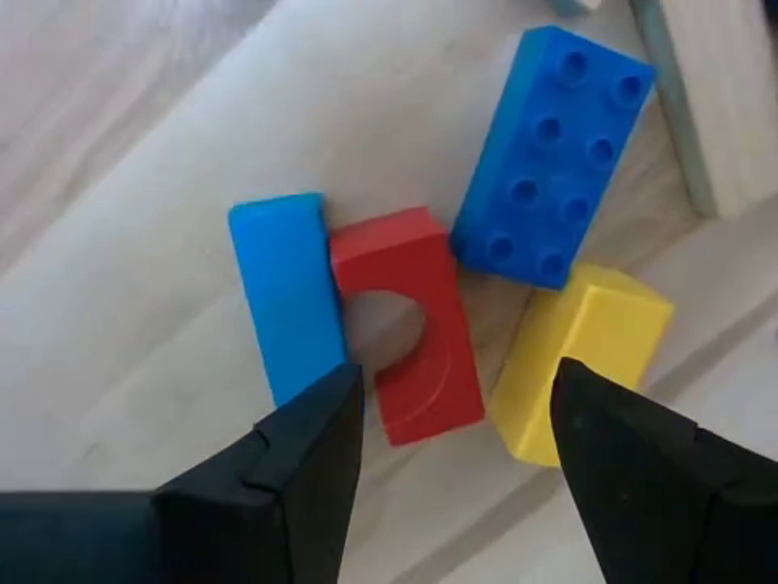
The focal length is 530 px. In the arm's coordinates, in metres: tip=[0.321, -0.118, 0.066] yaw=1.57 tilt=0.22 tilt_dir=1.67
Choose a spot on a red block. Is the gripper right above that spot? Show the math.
Red block: at (389, 250)
Going straight down, the gripper lands at: (397, 298)
Error right in the picture ≈ -0.008 m
Error up in the picture ≈ 0.022 m
Picture right, in the arm's axes = (cos(yaw), sin(yaw)) = (cos(1.57), sin(1.57)) = (0.001, 1.000)
Picture up, in the arm's axes = (-sin(yaw), cos(yaw)) = (-1.000, 0.001)
Move = error right × picture right + error up × picture up = -0.008 × (0.001, 1.000) + 0.022 × (-1.000, 0.001) = (-0.022, -0.008) m
New position = tip + move = (0.321, -0.118) + (-0.022, -0.008) = (0.299, -0.126) m
Distance to move = √((-0.022)² + (-0.008)²) = 0.023 m
Lined up (within 0.02 m)? 0.023 ≥ 0.02, so no
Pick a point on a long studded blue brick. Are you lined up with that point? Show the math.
Long studded blue brick: at (576, 90)
Going straight down, the gripper lands at: (397, 298)
Error right in the picture ≈ 0.040 m
Error up in the picture ≈ 0.059 m
Picture right, in the arm's axes = (cos(yaw), sin(yaw)) = (cos(1.57), sin(1.57)) = (0.001, 1.000)
Picture up, in the arm's axes = (-sin(yaw), cos(yaw)) = (-1.000, 0.001)
Move = error right × picture right + error up × picture up = 0.040 × (0.001, 1.000) + 0.059 × (-1.000, 0.001) = (-0.059, 0.040) m
New position = tip + move = (0.321, -0.118) + (-0.059, 0.040) = (0.262, -0.078) m
Distance to move = √((-0.059)² + 0.040²) = 0.071 m
Lined up (within 0.02 m)? 0.071 ≥ 0.02, so no
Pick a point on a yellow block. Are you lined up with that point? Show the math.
Yellow block: at (594, 323)
Going straight down, the gripper lands at: (397, 298)
Error right in the picture ≈ 0.049 m
Error up in the picture ≈ -0.002 m
Picture right, in the arm's axes = (cos(yaw), sin(yaw)) = (cos(1.57), sin(1.57)) = (0.001, 1.000)
Picture up, in the arm's axes = (-sin(yaw), cos(yaw)) = (-1.000, 0.001)
Move = error right × picture right + error up × picture up = 0.049 × (0.001, 1.000) + (-0.002) × (-1.000, 0.001) = (0.002, 0.049) m
New position = tip + move = (0.321, -0.118) + (0.002, 0.049) = (0.323, -0.069) m
Distance to move = √(0.002² + 0.049²) = 0.049 m
Lined up (within 0.02 m)? 0.049 ≥ 0.02, so no
